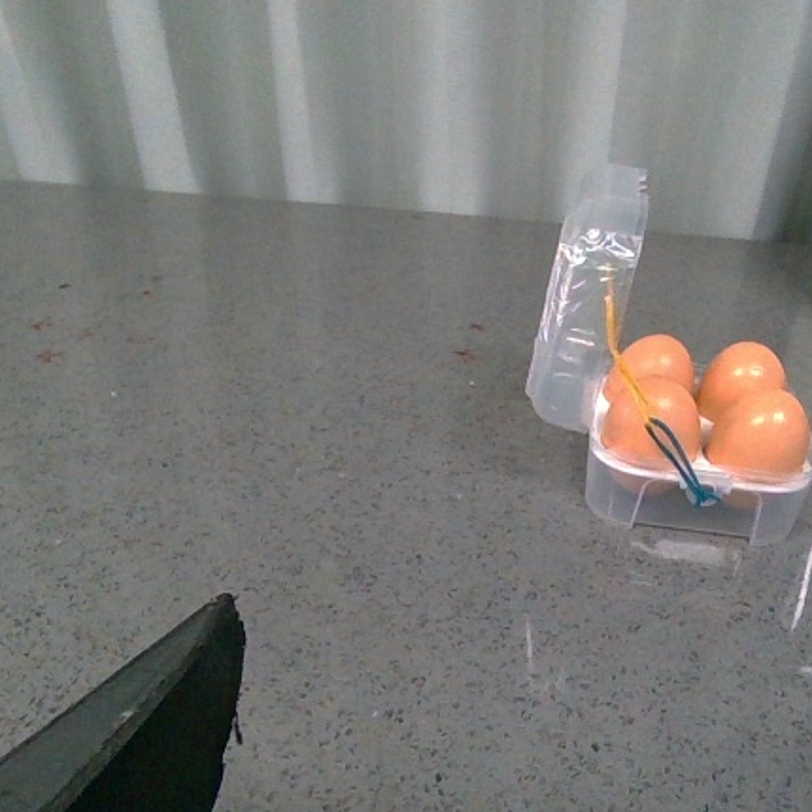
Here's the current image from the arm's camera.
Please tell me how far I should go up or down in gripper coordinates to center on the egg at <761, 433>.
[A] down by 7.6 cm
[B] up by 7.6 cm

[A] down by 7.6 cm

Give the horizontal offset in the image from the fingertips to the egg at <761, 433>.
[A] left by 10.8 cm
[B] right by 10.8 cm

[B] right by 10.8 cm

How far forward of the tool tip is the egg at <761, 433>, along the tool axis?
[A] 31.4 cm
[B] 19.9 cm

[B] 19.9 cm

